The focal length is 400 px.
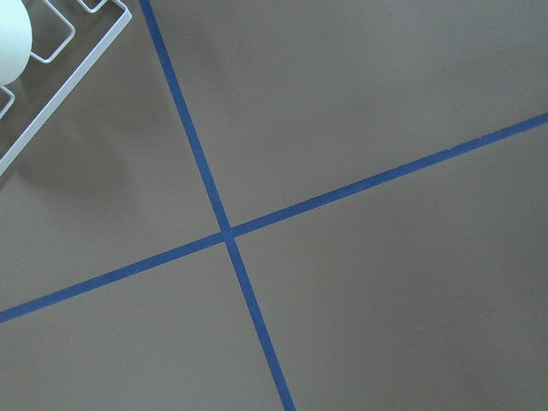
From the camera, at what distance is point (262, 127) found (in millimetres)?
390

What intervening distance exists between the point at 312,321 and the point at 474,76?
290 millimetres

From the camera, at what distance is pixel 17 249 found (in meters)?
0.379

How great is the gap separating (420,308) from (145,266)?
10.45 inches

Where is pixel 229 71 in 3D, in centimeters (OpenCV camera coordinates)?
(-4.5, -13.4, 39.3)

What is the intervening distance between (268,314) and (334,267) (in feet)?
0.253

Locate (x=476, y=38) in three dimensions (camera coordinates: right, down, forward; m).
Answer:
(0.203, -0.170, 0.399)

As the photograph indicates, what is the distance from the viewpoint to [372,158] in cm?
38.9

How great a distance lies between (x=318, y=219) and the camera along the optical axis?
0.385 m

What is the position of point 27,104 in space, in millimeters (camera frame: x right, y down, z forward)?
(-240, -101, 386)

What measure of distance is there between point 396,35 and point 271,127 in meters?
0.155

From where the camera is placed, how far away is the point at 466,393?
1.235 feet

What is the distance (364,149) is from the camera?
15.35 inches

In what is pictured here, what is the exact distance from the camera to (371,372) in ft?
1.235

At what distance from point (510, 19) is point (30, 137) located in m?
0.491

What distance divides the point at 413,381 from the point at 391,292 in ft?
0.281

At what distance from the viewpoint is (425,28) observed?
0.398 meters

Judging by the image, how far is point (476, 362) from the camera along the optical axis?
0.378 m
